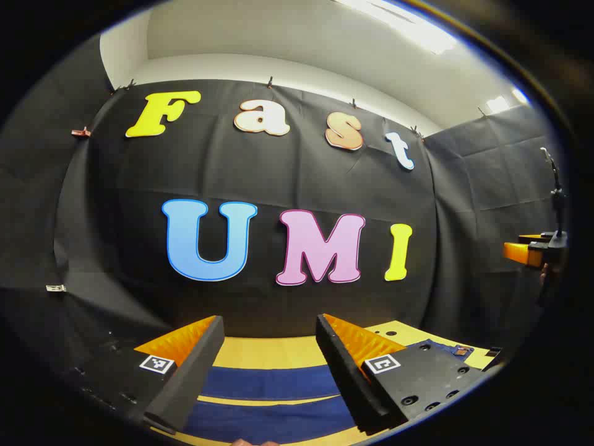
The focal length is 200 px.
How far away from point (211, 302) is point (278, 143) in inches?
29.04

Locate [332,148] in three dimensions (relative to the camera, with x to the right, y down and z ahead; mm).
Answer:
(166, -371, 818)

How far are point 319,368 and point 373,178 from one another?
0.894 meters

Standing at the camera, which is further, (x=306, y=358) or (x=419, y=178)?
(x=419, y=178)

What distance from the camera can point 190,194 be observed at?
2.012 ft

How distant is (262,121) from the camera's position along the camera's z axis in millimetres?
746

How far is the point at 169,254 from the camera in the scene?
56.8cm

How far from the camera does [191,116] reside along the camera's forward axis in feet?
2.127

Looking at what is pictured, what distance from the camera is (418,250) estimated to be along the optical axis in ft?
2.827

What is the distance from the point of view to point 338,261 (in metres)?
0.726

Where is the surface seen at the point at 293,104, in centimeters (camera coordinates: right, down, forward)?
(0.5, -67.0, 82.5)

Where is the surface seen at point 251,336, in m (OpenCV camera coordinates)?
(-0.166, 0.514, 0.653)

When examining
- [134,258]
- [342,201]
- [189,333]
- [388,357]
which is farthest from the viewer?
[342,201]

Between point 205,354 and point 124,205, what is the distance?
76.1 centimetres

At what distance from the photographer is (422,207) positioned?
2.975 feet

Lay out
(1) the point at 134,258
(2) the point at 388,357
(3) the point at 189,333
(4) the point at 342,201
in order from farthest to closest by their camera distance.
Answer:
(4) the point at 342,201
(1) the point at 134,258
(3) the point at 189,333
(2) the point at 388,357

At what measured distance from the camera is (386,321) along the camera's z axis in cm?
79.1

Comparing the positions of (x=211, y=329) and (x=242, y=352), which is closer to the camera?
(x=211, y=329)

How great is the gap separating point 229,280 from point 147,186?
1.651ft

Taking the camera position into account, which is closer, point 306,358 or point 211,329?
point 211,329

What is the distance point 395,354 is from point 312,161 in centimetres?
78.0

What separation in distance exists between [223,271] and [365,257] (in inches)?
22.06

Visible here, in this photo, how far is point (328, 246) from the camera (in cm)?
71.8
